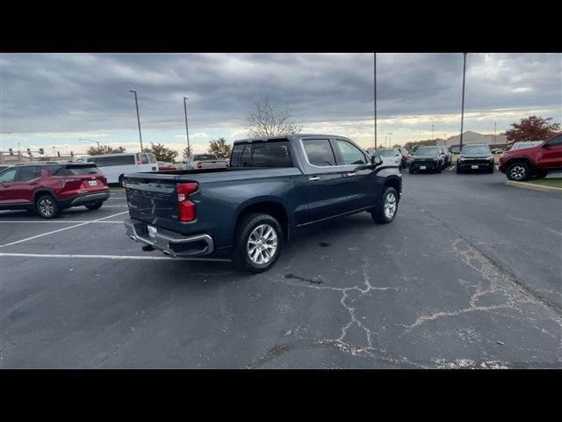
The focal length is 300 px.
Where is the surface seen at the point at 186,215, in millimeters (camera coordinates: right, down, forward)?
(-1117, 57, 3561)

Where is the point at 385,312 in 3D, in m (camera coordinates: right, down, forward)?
(1.09, 1.06, 3.15)

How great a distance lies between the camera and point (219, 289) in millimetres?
3902

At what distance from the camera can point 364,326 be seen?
2.92 m

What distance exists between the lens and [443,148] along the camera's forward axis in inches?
969

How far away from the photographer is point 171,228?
3.73 meters

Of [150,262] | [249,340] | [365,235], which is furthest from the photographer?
[365,235]

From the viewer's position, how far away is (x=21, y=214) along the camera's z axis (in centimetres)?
1055

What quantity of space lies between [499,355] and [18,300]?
537cm

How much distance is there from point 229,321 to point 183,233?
1.19 metres

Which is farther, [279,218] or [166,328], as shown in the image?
[279,218]

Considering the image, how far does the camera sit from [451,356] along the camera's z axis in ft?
8.00

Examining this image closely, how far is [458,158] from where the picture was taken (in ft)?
59.0

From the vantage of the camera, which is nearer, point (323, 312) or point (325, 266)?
point (323, 312)

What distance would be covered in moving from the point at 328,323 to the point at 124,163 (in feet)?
59.6

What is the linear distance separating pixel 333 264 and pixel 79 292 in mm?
3555

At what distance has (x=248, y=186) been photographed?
4.09 metres

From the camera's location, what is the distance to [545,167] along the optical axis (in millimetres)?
11664

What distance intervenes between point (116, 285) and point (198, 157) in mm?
16827

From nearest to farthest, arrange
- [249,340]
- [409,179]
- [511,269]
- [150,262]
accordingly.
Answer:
[249,340] → [511,269] → [150,262] → [409,179]

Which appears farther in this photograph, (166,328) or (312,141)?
(312,141)

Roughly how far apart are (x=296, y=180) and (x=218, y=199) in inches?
56.1

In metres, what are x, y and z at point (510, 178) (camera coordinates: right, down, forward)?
(9.78, -1.40, 12.80)
